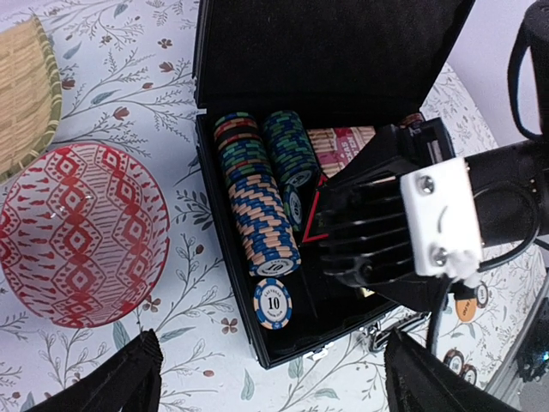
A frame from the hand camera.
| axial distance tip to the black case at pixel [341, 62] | 0.227 m. |
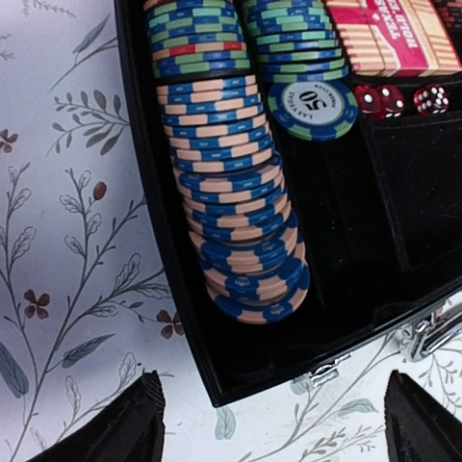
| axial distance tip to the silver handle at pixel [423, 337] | 0.065 m. |
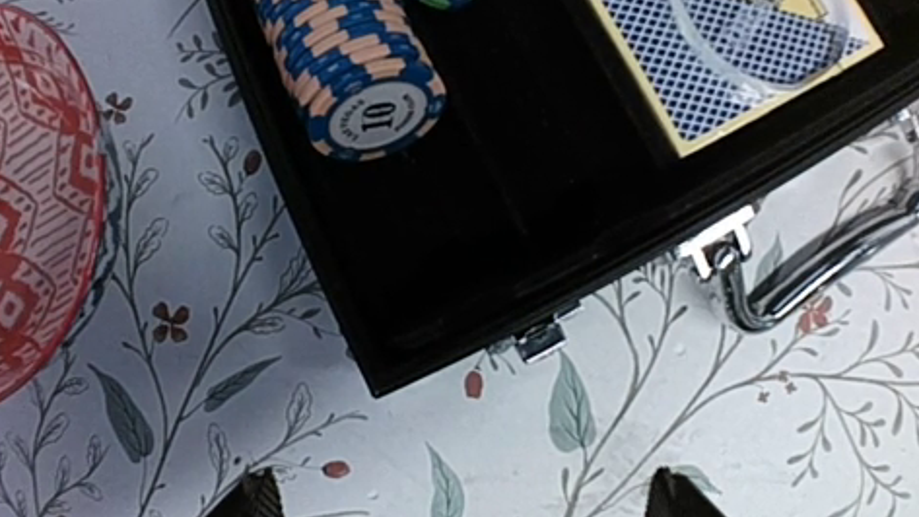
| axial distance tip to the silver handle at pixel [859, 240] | 0.107 m. |
